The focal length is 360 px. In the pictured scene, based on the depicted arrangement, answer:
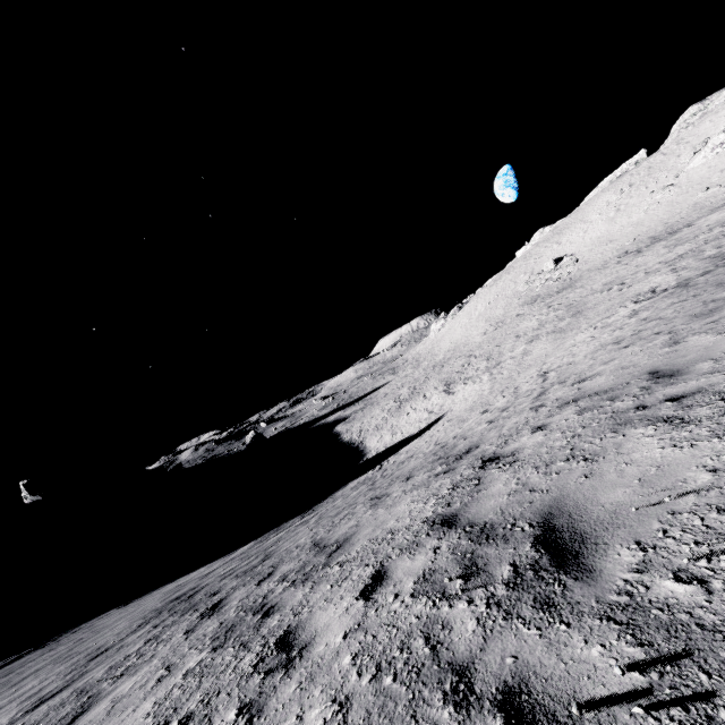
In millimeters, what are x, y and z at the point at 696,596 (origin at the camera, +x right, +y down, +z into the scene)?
(1674, 1174, 1819)

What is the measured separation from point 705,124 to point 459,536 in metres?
70.1

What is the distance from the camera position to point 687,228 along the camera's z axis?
30.3 metres

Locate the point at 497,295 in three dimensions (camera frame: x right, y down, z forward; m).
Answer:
(23.89, -11.89, 63.97)

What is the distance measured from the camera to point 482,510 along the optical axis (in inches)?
163

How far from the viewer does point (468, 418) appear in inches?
763

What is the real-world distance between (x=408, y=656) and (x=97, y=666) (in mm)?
8066

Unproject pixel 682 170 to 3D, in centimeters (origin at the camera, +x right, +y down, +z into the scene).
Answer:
(3862, -2317, 4375)

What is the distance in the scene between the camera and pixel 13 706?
746 centimetres

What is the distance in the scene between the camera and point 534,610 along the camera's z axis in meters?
2.29

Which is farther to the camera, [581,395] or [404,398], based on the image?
[404,398]

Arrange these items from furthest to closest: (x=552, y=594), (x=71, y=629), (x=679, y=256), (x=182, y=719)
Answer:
(x=679, y=256)
(x=71, y=629)
(x=182, y=719)
(x=552, y=594)

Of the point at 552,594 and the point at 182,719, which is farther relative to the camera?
the point at 182,719

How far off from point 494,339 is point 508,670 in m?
43.5

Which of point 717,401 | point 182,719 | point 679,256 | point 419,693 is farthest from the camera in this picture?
point 679,256

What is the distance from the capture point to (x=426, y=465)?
1030 cm

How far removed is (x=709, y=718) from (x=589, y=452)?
3064 millimetres

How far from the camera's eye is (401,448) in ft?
89.7

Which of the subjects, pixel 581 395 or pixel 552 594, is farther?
pixel 581 395

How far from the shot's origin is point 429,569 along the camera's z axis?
344 centimetres

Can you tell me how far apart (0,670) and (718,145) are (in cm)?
6881

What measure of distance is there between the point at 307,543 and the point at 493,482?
5.20 m

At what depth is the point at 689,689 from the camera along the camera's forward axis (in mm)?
1459
